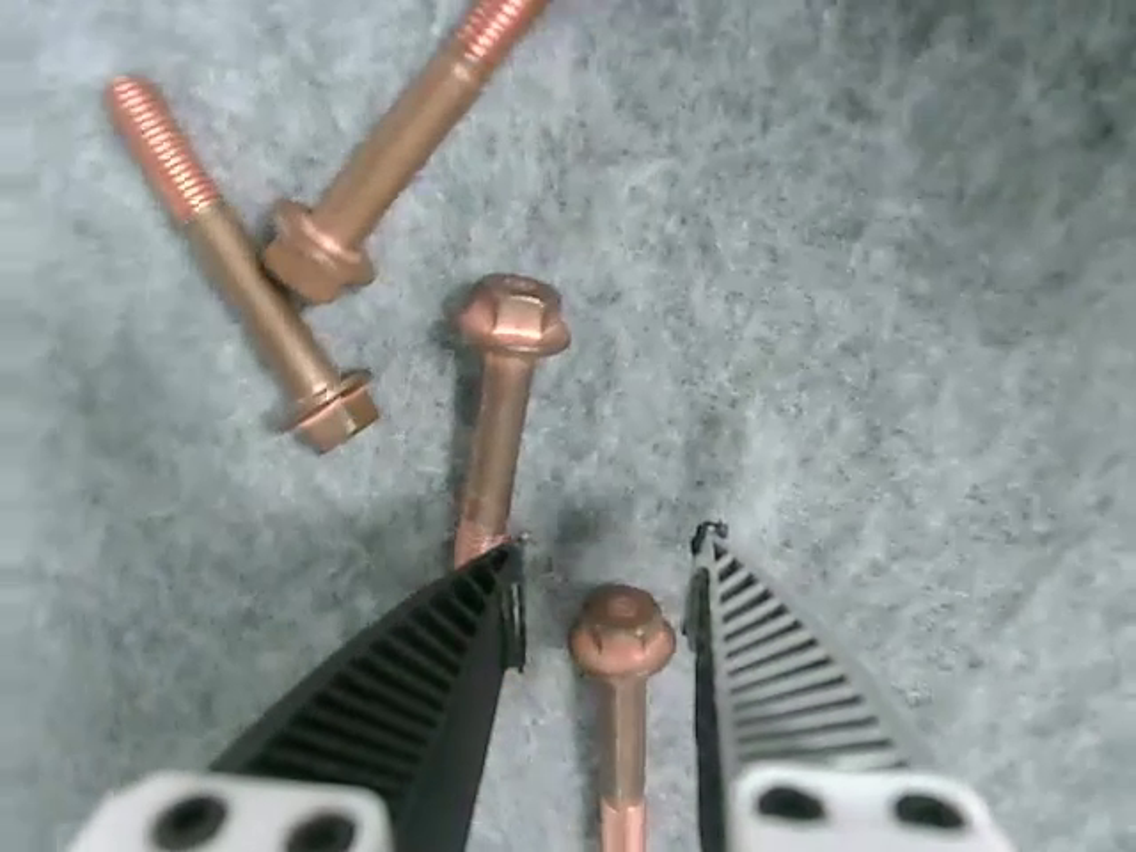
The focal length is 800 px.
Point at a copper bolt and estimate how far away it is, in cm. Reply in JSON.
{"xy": [332, 407], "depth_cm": 14.6}
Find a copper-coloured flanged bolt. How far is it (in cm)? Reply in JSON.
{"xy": [622, 634], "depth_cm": 14.9}
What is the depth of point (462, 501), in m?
0.158
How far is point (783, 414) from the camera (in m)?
0.145
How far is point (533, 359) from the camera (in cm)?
13.9
